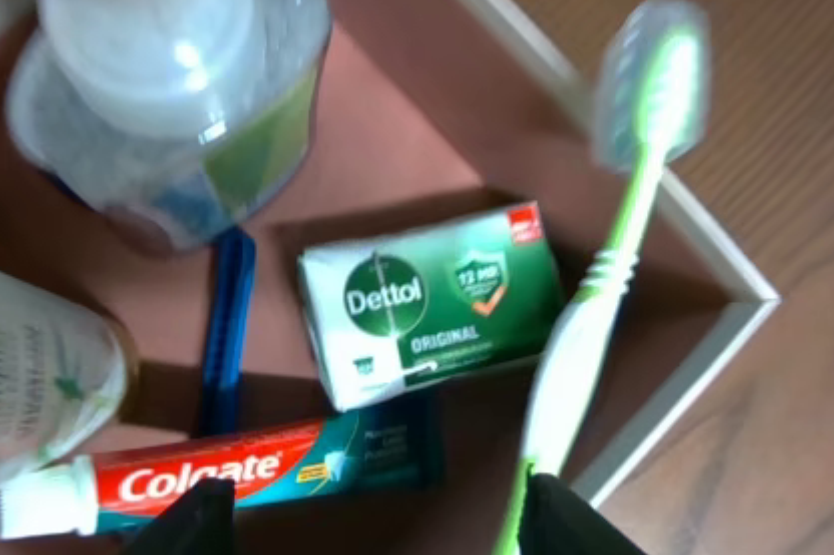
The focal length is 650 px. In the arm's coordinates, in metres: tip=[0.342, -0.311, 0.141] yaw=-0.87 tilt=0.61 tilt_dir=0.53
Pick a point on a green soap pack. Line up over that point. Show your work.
Green soap pack: pixel (432, 299)
Going straight down, the gripper lands at: (317, 437)
Offset right in the picture ≈ 0.037 m
Offset up in the picture ≈ 0.046 m
Picture right, in the arm's axes = (cos(yaw), sin(yaw)) = (cos(-0.87), sin(-0.87)) = (0.645, -0.764)
Picture up, in the arm's axes = (-sin(yaw), cos(yaw)) = (0.764, 0.645)
Move = offset right × picture right + offset up × picture up = 0.037 × (0.645, -0.764) + 0.046 × (0.764, 0.645) = (0.059, 0.001) m
Goal = tip + move = (0.342, -0.311) + (0.059, 0.001) = (0.401, -0.310) m
Length of the move = √(0.059² + 0.001²) = 0.059 m
Lined up before moving (within 0.02 m)? 0.059 ≥ 0.02, so no
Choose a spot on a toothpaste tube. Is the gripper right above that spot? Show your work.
Toothpaste tube: pixel (365, 449)
Going straight down, the gripper lands at: (317, 437)
Offset right in the picture ≈ 0.017 m
Offset up in the picture ≈ -0.005 m
Picture right, in the arm's axes = (cos(yaw), sin(yaw)) = (cos(-0.87), sin(-0.87)) = (0.645, -0.764)
Picture up, in the arm's axes = (-sin(yaw), cos(yaw)) = (0.764, 0.645)
Move = offset right × picture right + offset up × picture up = 0.017 × (0.645, -0.764) + (-0.005) × (0.764, 0.645) = (0.007, -0.016) m
Goal = tip + move = (0.342, -0.311) + (0.007, -0.016) = (0.349, -0.327) m
Length of the move = √(0.007² + (-0.016)²) = 0.017 m
Lined up (within 0.02 m)? 0.017 < 0.02, so yes
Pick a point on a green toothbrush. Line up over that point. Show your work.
Green toothbrush: pixel (650, 101)
Going straight down, the gripper lands at: (317, 437)
Offset right in the picture ≈ 0.069 m
Offset up in the picture ≈ 0.082 m
Picture right, in the arm's axes = (cos(yaw), sin(yaw)) = (cos(-0.87), sin(-0.87)) = (0.645, -0.764)
Picture up, in the arm's axes = (-sin(yaw), cos(yaw)) = (0.764, 0.645)
Move = offset right × picture right + offset up × picture up = 0.069 × (0.645, -0.764) + 0.082 × (0.764, 0.645) = (0.107, 0.000) m
Goal = tip + move = (0.342, -0.311) + (0.107, 0.000) = (0.449, -0.311) m
Length of the move = √(0.107² + 0.000²) = 0.107 m
Lined up before moving (within 0.02 m)? 0.107 ≥ 0.02, so no
